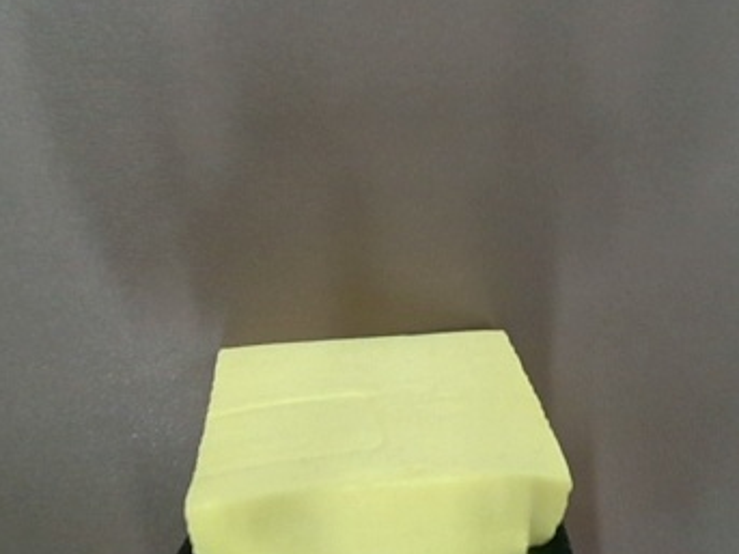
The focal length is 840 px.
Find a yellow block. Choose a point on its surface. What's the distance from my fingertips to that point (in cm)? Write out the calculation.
Where the fingertips would meet: pixel (381, 539), depth ≈ 16.4 cm
Yellow block: pixel (380, 479), depth ≈ 12.5 cm
Ahead = object depth - fingertip depth = 12.5 - 16.4 = -3.9 cm
Right of the fingertips ≈ 0.2 cm
Down from the fingertips ≈ -2.3 cm
Total distance = √(ahead² + right² + down²) = √((-3.9)² + 0.2² + (-2.3)²) = 4.5 cm
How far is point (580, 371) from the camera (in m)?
0.190
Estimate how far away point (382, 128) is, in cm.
16.6
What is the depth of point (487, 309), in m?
0.182
